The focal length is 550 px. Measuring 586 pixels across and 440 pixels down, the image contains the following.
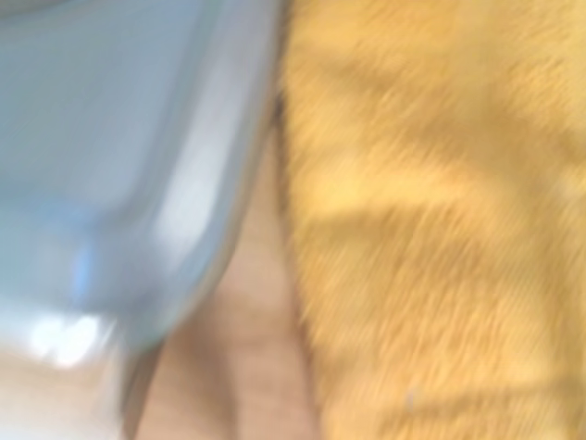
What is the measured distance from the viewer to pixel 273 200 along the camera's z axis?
6.79 inches

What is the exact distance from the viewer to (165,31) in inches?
6.48

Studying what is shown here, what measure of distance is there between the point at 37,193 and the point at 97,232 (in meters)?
0.018

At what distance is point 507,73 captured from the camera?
0.624ft

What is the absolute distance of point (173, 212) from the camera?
0.159 m

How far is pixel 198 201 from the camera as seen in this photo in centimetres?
16.1

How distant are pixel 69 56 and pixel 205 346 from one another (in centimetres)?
8.9

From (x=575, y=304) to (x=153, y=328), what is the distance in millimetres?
127

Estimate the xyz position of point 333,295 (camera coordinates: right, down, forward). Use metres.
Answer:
(0.012, 0.023, 0.169)

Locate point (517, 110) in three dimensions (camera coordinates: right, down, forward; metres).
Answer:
(0.076, -0.037, 0.187)

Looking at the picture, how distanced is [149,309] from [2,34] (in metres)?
0.084

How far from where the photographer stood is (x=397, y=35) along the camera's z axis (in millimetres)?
181

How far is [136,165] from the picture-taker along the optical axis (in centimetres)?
15.7

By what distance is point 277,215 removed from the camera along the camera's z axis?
172mm

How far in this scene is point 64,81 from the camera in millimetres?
154

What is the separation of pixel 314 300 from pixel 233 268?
0.088 ft

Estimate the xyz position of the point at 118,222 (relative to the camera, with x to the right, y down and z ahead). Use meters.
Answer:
(-0.048, 0.001, 0.154)
